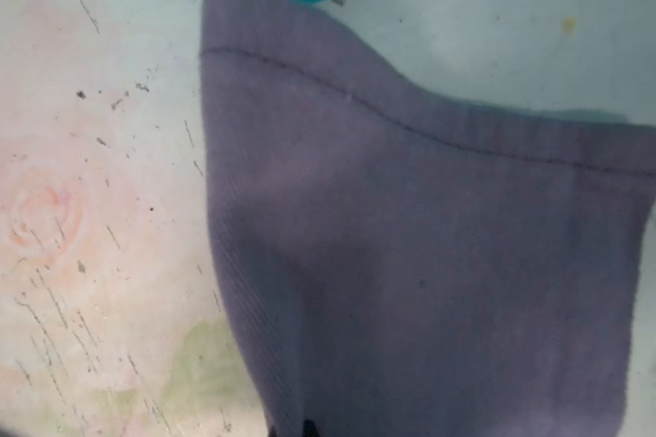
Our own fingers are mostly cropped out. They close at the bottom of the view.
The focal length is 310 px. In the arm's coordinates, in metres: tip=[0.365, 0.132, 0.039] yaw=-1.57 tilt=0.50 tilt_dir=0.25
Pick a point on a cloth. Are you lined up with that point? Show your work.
Cloth: at (426, 228)
Where the gripper would land: (292, 397)
Offset right in the picture ≈ 0.047 m
Offset up in the picture ≈ 0.058 m
Picture right, in the arm's axes = (cos(yaw), sin(yaw)) = (cos(-1.57), sin(-1.57)) = (0.001, -1.000)
Picture up, in the arm's axes = (-sin(yaw), cos(yaw)) = (1.000, 0.001)
Move = offset right * picture right + offset up * picture up = 0.047 * (0.001, -1.000) + 0.058 * (1.000, 0.001) = (0.058, -0.047) m
Goal = tip + move = (0.365, 0.132) + (0.058, -0.047) = (0.423, 0.085) m
Distance to move = sqrt(0.058^2 + (-0.047)^2) = 0.075 m
Lined up (within 0.02 m)? 0.075 >= 0.02, so no
